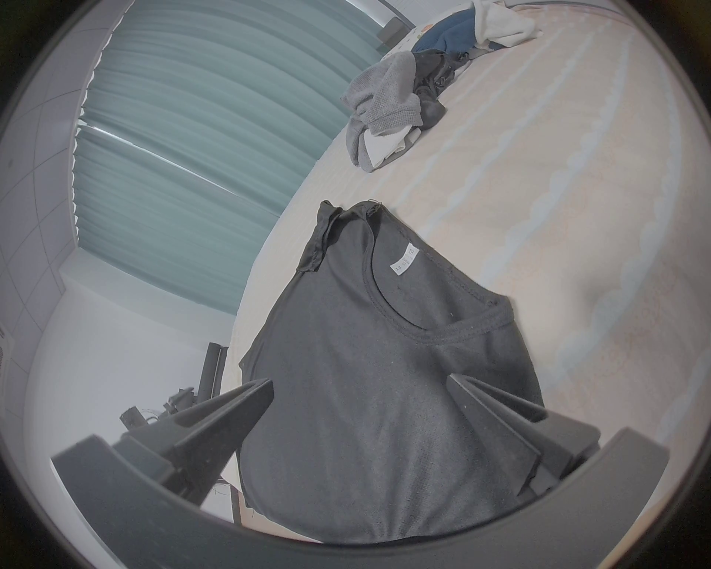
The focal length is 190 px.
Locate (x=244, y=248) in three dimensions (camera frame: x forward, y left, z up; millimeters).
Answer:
(1725, 1094, 361)

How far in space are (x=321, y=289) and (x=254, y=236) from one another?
169.9 cm

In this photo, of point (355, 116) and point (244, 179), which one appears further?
point (244, 179)

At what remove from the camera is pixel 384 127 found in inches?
9.46

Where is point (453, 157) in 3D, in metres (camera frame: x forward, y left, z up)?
(0.179, -0.113, 0.146)

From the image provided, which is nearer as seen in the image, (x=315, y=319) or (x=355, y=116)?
(x=315, y=319)

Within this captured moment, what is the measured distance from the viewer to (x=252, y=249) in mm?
1759

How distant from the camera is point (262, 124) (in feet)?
3.39

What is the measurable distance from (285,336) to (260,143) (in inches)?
58.71

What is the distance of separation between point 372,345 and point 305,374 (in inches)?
5.09

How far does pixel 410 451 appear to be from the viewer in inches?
4.02

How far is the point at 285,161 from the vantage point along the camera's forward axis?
4.149 feet

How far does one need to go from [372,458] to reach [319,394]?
10.1 cm

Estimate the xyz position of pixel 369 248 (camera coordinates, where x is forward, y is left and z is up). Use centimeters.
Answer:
(23.7, -1.8, 4.5)

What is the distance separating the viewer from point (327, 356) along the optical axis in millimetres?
219

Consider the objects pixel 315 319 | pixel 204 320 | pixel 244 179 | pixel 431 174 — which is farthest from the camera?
pixel 204 320

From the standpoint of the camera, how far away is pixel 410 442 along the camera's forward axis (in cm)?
10.5

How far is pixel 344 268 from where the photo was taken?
0.26 metres

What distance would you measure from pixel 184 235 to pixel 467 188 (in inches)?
88.00

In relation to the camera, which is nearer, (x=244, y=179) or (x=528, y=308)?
(x=528, y=308)

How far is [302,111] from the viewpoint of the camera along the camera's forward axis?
3.388 feet

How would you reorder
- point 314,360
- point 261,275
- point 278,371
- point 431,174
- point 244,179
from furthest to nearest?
point 244,179 → point 261,275 → point 278,371 → point 314,360 → point 431,174

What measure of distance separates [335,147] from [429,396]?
100.8 cm
